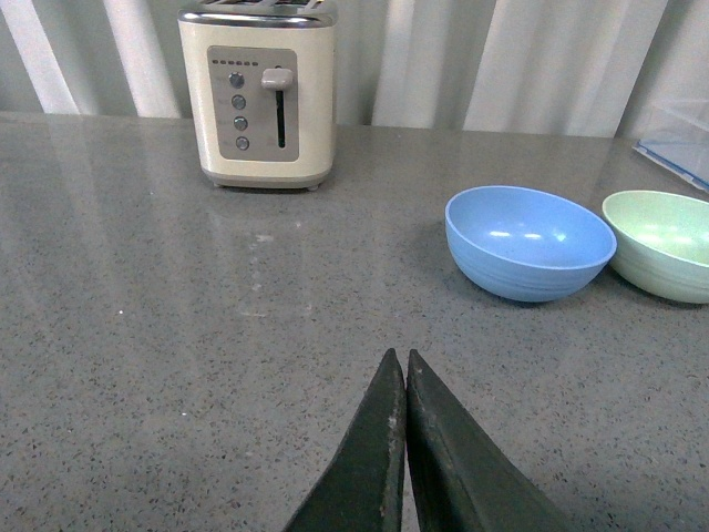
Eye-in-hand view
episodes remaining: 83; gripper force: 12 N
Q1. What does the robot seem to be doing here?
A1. Possibly reaching for or arranging bowls

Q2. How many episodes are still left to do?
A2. 83 episodes

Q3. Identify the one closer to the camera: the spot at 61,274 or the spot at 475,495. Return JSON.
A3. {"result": "spot at 475,495"}

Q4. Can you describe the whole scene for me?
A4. A dark, pointed gripper reaches in from the bottom over a speckled grey countertop. A cream toaster with a silver panel stands at the back in front of a pale curtain, and a blue bowl and a pale green bowl sit side by side on the right. Part of a clear item with a blue edge shows at the far right.

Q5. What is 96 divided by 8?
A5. 12

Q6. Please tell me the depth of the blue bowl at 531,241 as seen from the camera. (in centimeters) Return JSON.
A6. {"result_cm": 40.9}

